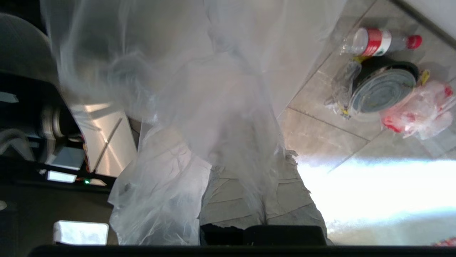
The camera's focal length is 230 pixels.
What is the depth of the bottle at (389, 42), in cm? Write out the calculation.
True span ~ 20.0 cm
Opposite edges: (344, 40), (420, 44)
Apparent span = sqrt((420 - 344)**2 + (44 - 40)**2) = 76 px
Distance from the camera = focal length * true span / apparent span = 230 * 20.0 / 76 = 60.5 cm
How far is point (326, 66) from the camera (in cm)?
63.2
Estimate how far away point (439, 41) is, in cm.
60.5
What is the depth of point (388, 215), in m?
1.376
